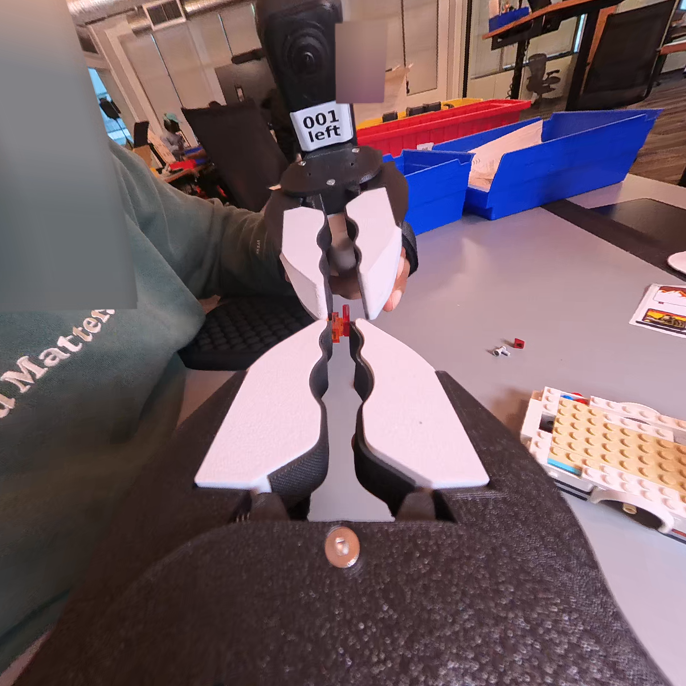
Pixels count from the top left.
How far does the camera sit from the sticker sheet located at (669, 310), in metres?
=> Approximately 0.274 metres
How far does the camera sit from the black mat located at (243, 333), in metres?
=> Approximately 0.347 metres
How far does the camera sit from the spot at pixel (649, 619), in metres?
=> Approximately 0.134 metres
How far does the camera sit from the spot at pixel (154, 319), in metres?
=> Approximately 0.271 metres
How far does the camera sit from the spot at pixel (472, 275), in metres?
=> Approximately 0.385 metres
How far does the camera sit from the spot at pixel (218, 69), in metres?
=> Approximately 4.485 metres
